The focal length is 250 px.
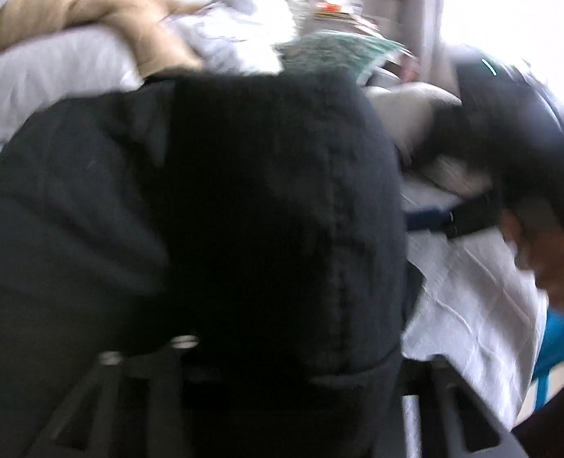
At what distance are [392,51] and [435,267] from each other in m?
0.775

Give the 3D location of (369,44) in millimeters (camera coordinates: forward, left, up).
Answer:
(612, -281, 592)

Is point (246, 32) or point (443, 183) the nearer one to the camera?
point (443, 183)

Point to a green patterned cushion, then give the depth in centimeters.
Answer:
(337, 52), 61.9 centimeters

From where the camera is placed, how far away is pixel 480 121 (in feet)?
0.393

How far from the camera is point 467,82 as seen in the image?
115 mm

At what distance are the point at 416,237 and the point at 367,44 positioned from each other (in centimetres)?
72.4

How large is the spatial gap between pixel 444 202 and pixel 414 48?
1900mm

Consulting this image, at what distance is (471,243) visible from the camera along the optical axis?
212mm

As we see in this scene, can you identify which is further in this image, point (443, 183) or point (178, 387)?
point (443, 183)

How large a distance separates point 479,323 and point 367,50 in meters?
0.778

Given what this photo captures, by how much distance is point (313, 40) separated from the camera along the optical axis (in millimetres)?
676

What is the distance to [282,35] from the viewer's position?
77.5 cm

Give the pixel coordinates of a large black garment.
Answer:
[214,228]

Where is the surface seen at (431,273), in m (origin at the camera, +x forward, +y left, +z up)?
(0.204, -0.140, -0.041)

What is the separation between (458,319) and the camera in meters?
0.174

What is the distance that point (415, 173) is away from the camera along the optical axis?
27.0 centimetres

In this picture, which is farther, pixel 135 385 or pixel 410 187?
pixel 410 187

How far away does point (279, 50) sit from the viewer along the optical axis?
30.11 inches
